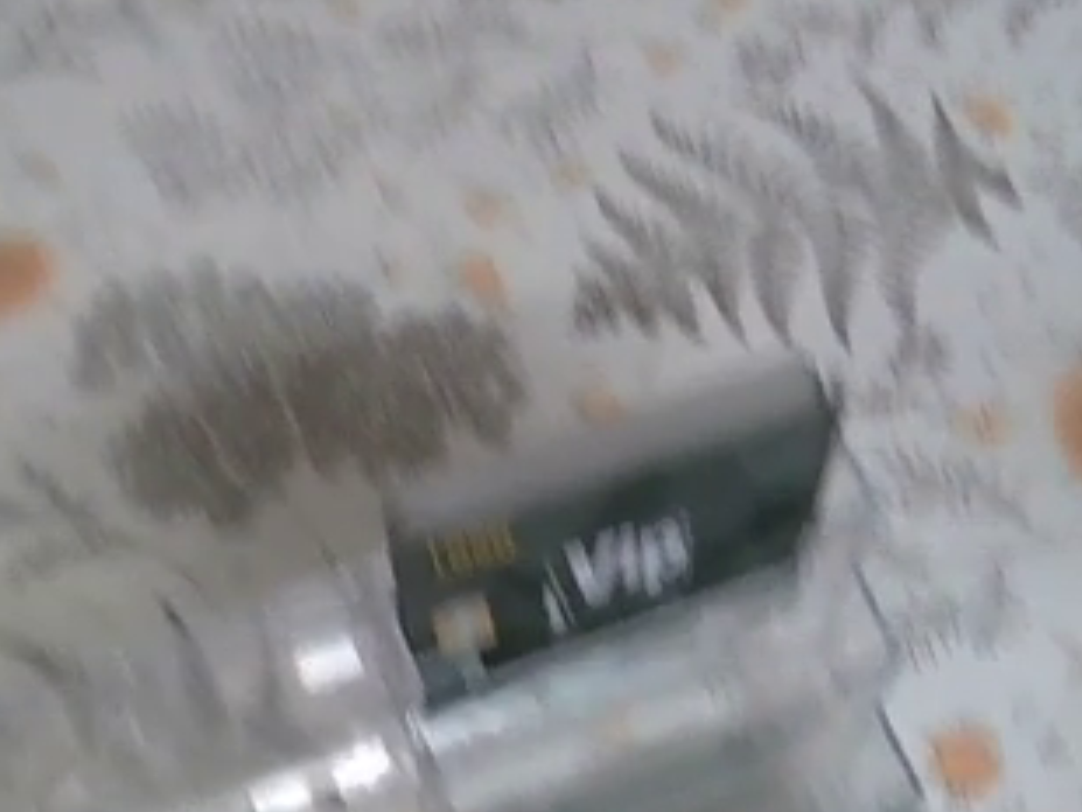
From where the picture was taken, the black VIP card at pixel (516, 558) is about 248 millimetres away.
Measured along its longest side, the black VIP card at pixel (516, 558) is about 89 millimetres.
